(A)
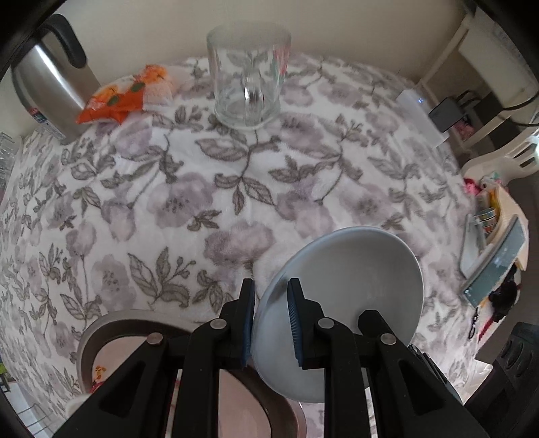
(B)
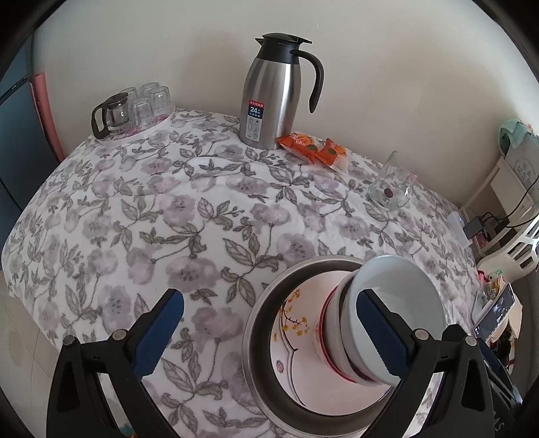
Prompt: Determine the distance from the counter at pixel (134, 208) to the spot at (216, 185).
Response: About 6 in

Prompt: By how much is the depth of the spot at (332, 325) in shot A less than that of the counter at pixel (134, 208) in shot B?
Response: 9 in

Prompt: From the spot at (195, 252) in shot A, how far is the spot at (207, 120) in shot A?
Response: About 6 in

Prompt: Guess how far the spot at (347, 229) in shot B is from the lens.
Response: About 14 in

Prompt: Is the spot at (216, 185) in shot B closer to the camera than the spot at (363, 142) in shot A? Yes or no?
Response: No

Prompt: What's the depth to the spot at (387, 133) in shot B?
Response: About 18 in

